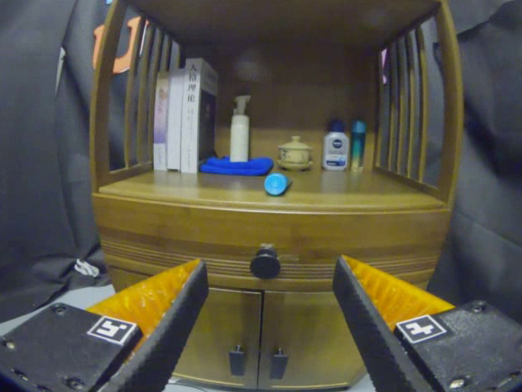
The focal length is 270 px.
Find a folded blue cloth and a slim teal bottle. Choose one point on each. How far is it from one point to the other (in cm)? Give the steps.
Folded blue cloth: pixel (235, 166), depth ≈ 56.2 cm
Slim teal bottle: pixel (357, 144), depth ≈ 65.3 cm
Offset in the image plane ≈ 30.1 cm
Depth offset = 65.3 − 56.2 = 9.1 cm
Distance = √(offset in the image plane² + depth offset²) = √(30.1² + 9.1²) = 31.4 cm
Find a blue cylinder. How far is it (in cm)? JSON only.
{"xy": [276, 183], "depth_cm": 40.8}
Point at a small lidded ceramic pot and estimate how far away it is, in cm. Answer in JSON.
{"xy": [294, 152], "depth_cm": 62.3}
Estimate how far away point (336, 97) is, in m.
0.683
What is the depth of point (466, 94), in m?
0.717
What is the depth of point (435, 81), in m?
0.820
